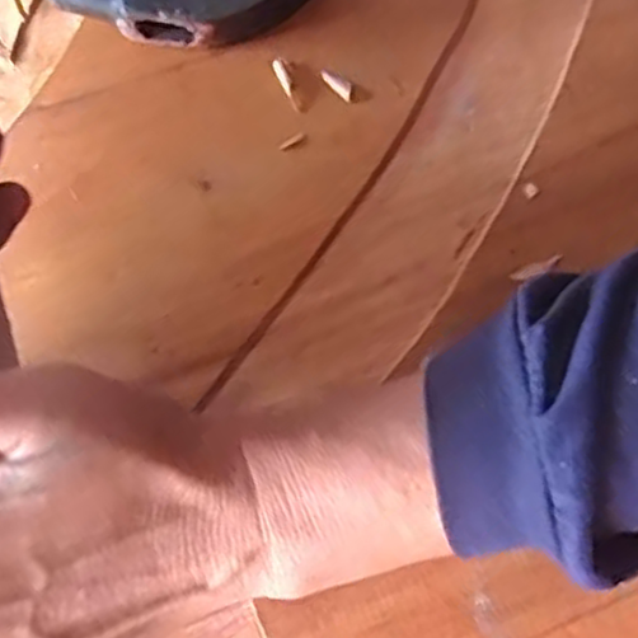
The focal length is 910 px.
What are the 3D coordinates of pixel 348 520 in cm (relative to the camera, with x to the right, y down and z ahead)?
(0.9, 6.1, 28.3)

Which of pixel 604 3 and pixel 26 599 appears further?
pixel 604 3

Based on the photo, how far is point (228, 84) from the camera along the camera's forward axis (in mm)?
377

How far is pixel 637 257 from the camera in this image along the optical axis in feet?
1.038

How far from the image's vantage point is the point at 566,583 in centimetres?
32.4

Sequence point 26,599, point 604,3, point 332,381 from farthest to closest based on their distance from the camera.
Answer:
point 604,3 → point 332,381 → point 26,599

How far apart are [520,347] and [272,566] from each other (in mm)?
103

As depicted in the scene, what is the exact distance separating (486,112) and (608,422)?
16.4 centimetres

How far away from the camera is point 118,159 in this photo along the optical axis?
14.32 inches

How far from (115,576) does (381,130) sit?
0.207 metres

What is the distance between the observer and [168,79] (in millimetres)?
376

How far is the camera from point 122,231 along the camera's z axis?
1.158 ft

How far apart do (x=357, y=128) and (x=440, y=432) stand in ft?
0.489

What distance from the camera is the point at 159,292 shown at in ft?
1.137

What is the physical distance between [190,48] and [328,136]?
0.232 feet

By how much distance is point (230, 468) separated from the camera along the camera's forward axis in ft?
0.910

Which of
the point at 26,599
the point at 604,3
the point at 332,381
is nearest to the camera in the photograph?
the point at 26,599

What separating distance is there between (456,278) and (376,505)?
0.111 metres

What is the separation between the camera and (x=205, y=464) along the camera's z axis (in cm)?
27.4

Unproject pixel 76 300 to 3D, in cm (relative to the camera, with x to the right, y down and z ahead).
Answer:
(-9.2, -0.7, 34.3)

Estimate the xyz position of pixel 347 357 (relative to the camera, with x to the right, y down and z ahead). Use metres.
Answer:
(0.011, 0.014, 0.349)
